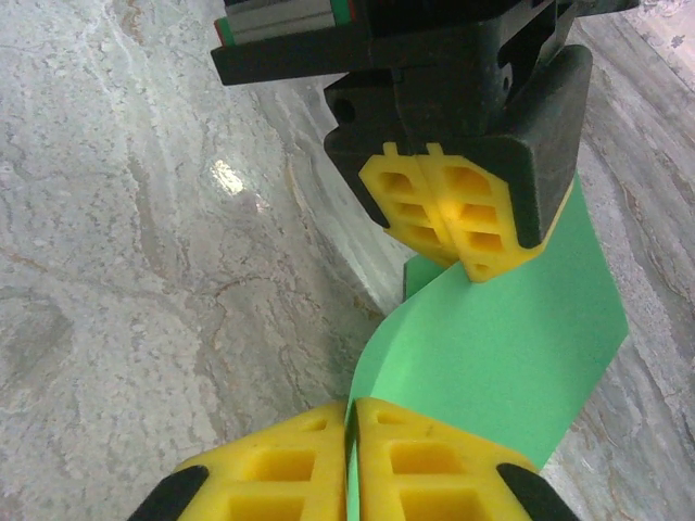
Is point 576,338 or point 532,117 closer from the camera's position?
point 532,117

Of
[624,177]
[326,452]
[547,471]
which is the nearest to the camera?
[326,452]

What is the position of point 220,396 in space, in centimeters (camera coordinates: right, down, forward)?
(-3.9, 4.2, 12.9)

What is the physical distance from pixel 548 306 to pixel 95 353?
16.1cm

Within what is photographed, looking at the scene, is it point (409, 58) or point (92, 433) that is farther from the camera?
point (92, 433)

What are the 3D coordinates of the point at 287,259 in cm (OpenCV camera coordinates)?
(-2.3, 0.0, 16.0)

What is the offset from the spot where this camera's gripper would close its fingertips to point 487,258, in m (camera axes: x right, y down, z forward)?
(0.038, -0.036, 0.026)

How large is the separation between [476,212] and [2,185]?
0.140 meters

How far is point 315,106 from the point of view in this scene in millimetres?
202

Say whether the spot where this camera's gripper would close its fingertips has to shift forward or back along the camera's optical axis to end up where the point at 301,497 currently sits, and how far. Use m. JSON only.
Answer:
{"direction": "back", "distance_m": 0.036}

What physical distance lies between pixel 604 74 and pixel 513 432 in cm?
37.0

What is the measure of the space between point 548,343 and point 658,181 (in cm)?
25.0

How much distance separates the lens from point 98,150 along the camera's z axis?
0.479 ft

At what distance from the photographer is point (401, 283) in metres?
0.178

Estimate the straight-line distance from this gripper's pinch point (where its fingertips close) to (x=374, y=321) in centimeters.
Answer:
7.3

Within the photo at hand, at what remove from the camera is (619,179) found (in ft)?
1.003

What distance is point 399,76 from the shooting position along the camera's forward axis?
0.261ft

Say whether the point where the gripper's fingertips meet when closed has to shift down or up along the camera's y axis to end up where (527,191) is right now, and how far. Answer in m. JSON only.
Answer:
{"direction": "up", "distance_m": 0.050}

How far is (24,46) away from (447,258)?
16.7 centimetres

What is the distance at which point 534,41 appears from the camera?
0.293 ft

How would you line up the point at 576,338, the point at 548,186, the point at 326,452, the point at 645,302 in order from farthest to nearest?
the point at 645,302 → the point at 576,338 → the point at 548,186 → the point at 326,452

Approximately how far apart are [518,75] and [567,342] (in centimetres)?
13.3

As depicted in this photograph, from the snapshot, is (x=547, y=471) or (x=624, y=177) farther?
(x=624, y=177)

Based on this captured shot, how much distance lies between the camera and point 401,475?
0.061 metres

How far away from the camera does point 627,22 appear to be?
486mm

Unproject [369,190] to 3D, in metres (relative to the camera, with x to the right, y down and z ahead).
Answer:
(0.006, -0.019, 0.117)

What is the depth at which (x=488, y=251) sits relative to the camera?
0.381 feet
